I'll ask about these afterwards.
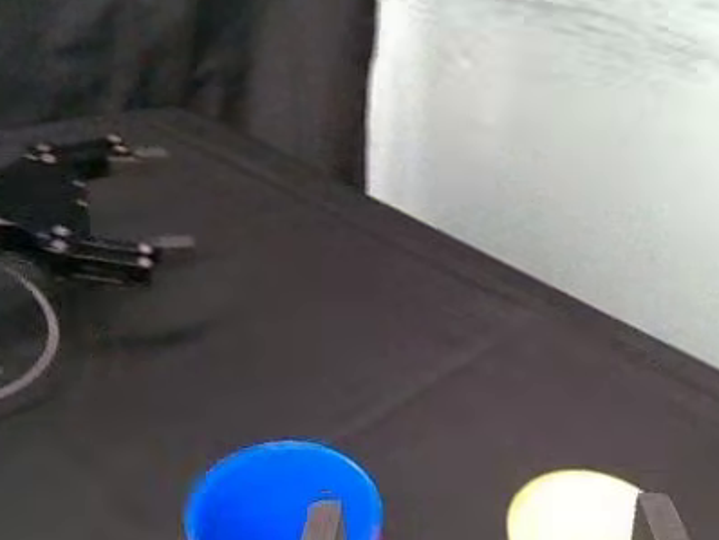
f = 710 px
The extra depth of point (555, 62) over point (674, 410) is 15 inches.
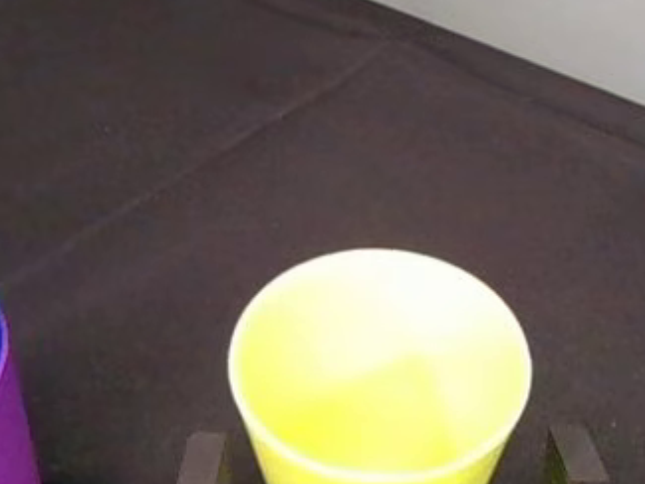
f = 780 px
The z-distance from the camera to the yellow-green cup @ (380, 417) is 8 inches.
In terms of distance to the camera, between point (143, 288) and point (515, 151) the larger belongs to point (515, 151).
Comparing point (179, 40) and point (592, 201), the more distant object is point (179, 40).
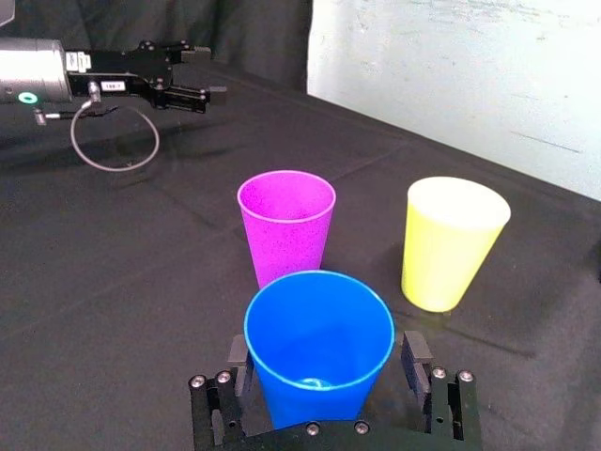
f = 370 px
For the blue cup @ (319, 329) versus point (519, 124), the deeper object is point (519, 124).
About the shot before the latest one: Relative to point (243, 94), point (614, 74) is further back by 11 inches.
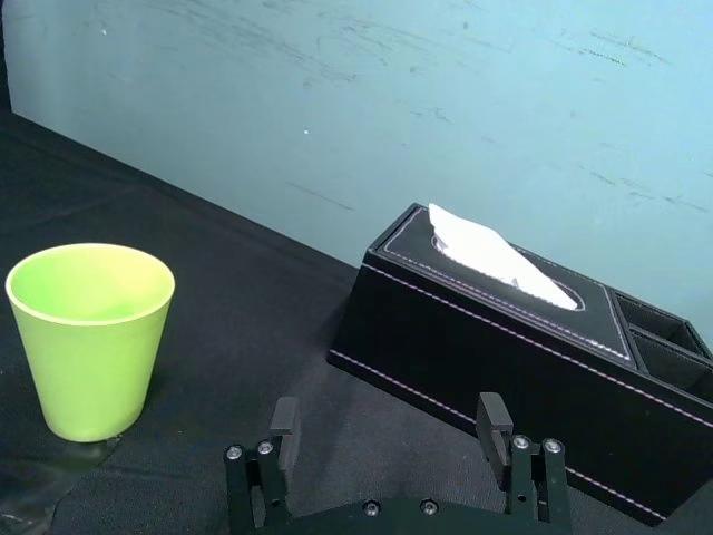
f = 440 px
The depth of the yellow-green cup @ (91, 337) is 7 inches.
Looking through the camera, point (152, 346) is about 8 inches away.
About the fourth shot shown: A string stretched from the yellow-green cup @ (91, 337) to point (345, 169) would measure 22 inches.
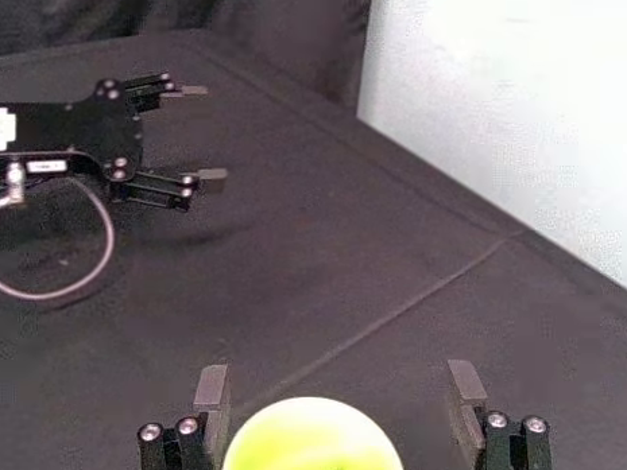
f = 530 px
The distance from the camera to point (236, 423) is 12 inches.
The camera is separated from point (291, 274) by 16 inches.
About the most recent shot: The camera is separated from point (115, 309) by 14 inches.
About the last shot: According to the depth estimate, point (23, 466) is 11 inches from the camera.
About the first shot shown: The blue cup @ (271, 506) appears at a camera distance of 11 inches.
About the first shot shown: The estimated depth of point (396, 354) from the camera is 19 inches.
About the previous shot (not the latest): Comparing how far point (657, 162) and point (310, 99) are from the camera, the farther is point (310, 99).
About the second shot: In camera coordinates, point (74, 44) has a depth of 17 inches.
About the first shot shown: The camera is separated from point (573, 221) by 33 inches.
